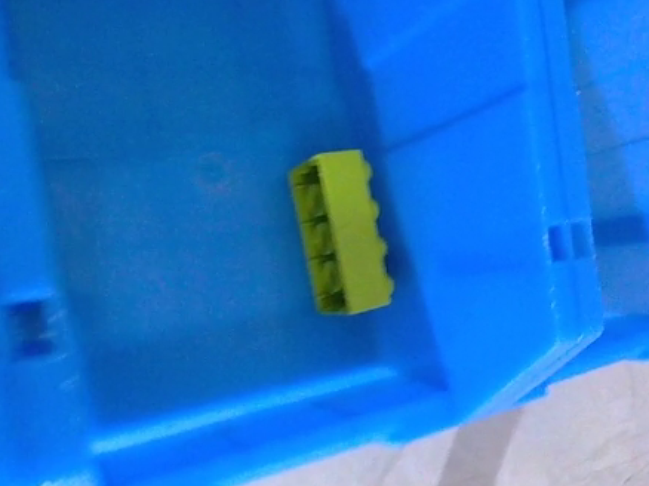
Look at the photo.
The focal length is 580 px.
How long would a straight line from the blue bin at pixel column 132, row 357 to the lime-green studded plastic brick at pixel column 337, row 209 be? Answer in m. They're about 0.096 meters apart.
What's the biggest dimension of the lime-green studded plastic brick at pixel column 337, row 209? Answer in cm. 6.4 centimeters or so.
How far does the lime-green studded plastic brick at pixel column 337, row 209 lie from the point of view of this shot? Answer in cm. Its depth is about 22.8 centimeters.
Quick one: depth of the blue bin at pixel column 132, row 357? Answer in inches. I'd say 8.6 inches.
